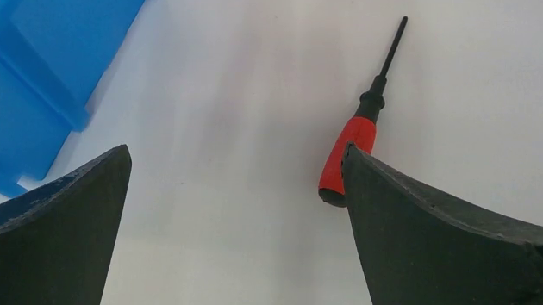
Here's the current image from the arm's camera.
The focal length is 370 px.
Which vertical edge of the picture, left or right, is furthest from the screwdriver seen at (360,128)?
1: right 2: left
Answer: 2
Would a small leftward shift of the gripper, as seen by the wrist camera, take it toward or away from the screwdriver seen at (360,128)?
1: toward 2: away from
Answer: 2
